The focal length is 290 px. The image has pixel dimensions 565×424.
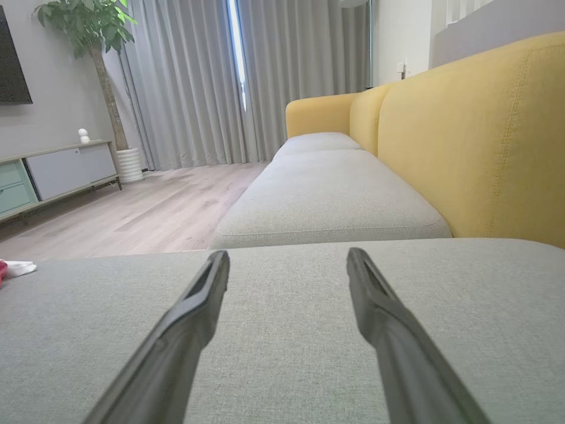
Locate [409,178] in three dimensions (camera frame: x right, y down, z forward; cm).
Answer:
(42.5, -11.3, 97.9)

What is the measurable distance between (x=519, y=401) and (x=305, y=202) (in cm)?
57.4

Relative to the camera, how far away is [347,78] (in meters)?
3.44

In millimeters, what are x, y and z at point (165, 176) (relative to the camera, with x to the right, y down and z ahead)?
(-1377, -407, 3437)

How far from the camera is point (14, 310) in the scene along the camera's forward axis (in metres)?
0.36

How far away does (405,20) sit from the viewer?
6.554 feet

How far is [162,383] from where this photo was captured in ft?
0.19

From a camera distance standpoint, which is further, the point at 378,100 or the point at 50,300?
the point at 378,100

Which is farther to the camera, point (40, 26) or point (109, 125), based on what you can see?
point (109, 125)

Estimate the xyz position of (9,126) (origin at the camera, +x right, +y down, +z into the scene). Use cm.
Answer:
(-213.5, -67.4, 224.6)

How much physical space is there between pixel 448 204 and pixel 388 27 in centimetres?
236.2

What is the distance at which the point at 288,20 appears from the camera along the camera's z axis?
332.1 centimetres

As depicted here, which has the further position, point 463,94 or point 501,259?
point 463,94

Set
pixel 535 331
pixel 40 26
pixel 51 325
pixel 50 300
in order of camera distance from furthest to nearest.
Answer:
pixel 40 26 > pixel 50 300 > pixel 51 325 > pixel 535 331

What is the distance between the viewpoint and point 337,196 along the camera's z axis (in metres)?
0.74

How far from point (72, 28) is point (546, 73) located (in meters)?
3.55

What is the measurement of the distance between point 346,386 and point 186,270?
28.4 centimetres

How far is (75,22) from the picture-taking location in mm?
2660

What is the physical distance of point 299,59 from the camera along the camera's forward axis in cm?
342.5

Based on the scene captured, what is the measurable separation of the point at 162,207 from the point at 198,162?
6.046 ft

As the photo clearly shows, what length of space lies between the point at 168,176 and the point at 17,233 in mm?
1637

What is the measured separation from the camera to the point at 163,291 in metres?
0.36

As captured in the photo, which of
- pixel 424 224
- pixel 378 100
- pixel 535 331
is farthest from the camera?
pixel 378 100
